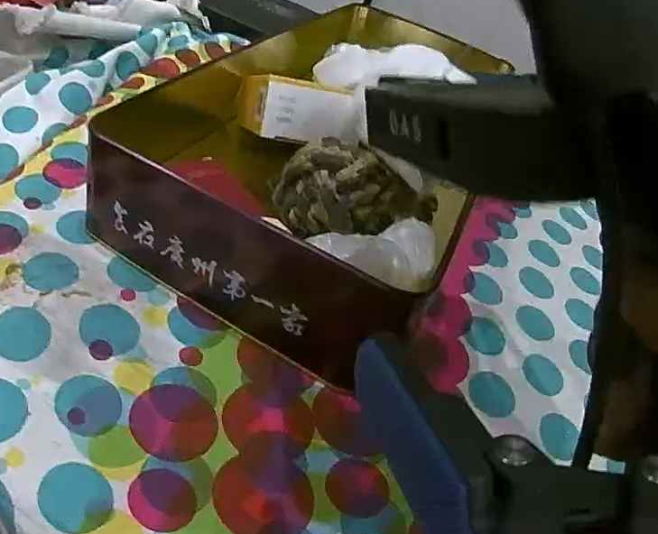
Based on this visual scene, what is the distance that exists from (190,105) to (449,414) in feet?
0.77

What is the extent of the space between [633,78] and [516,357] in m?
0.19

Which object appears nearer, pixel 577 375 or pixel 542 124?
pixel 542 124

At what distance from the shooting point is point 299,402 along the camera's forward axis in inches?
8.13

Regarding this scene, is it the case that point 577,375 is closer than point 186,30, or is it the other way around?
point 577,375

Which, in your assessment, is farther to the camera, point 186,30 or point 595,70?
point 186,30

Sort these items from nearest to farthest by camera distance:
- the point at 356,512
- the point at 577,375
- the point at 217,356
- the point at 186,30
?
the point at 356,512, the point at 217,356, the point at 577,375, the point at 186,30

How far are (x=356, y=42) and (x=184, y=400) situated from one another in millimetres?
376

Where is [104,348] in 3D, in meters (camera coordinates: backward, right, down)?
(-0.195, -0.082, 0.033)

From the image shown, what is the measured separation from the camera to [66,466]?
0.16 m

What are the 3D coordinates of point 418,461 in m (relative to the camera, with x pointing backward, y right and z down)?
(-0.094, 0.017, 0.034)

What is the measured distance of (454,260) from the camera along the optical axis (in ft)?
0.99

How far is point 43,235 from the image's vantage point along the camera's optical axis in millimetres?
226

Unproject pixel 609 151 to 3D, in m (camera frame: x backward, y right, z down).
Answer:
(-0.093, 0.054, -0.018)

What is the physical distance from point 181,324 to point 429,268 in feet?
0.33

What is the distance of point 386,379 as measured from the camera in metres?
0.11

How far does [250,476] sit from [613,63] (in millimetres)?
158

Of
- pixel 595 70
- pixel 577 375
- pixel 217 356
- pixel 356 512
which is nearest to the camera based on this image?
pixel 595 70

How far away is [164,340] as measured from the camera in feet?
0.68

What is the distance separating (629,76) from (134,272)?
0.20 metres

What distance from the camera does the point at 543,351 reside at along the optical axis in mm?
267

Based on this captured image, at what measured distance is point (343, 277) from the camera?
7.36 inches

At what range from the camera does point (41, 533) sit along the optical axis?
141 mm
